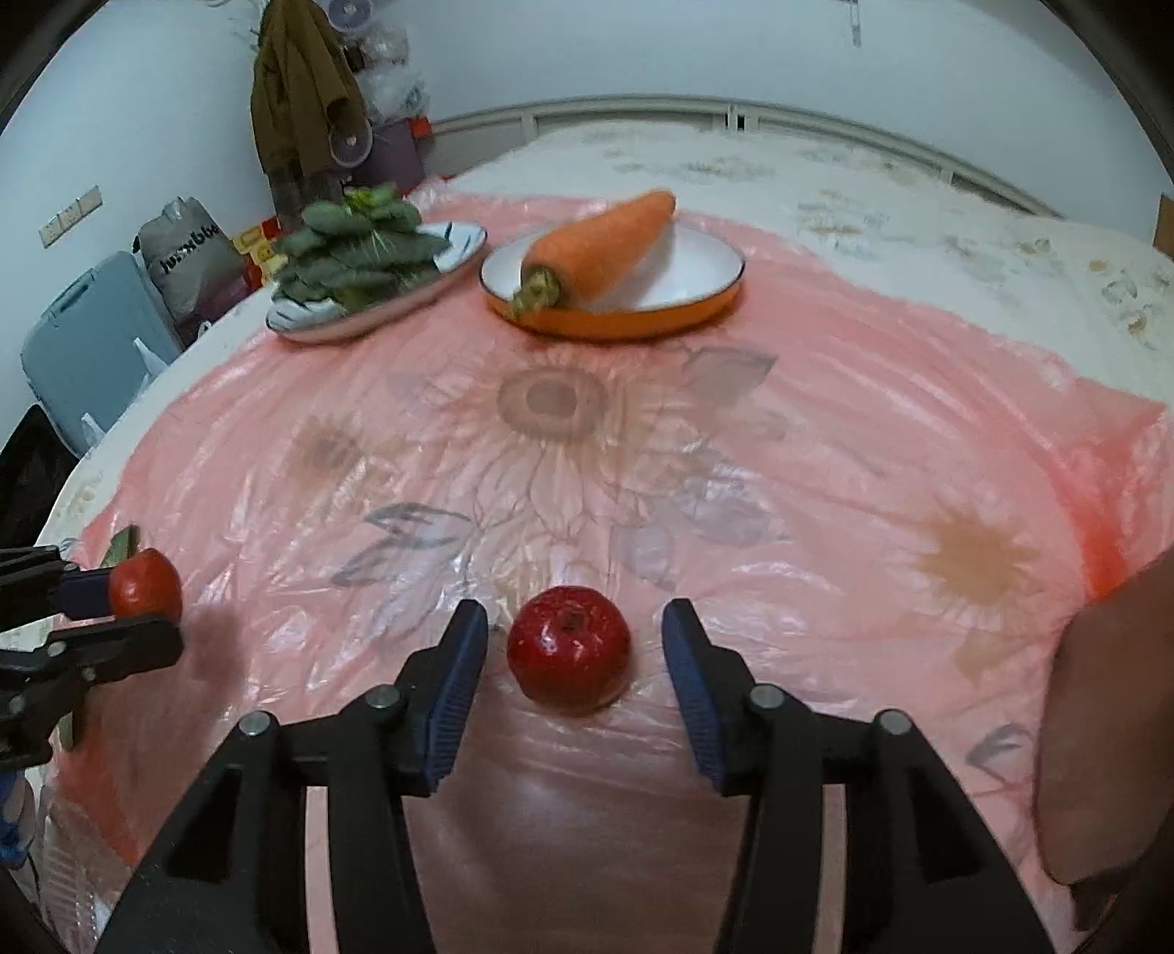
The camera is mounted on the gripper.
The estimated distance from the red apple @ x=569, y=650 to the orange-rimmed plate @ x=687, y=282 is 0.230 meters.
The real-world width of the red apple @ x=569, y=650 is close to 0.032 meters.
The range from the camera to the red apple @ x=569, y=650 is 0.106 meters.
